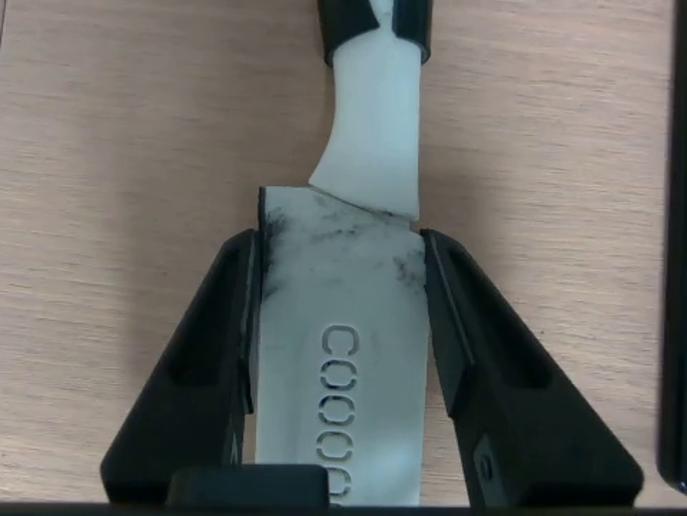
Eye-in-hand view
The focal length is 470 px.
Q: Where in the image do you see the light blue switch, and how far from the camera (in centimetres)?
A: I don't see a light blue switch.
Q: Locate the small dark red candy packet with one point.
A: No small dark red candy packet in view, so I can't say.
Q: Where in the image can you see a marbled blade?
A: (344,273)
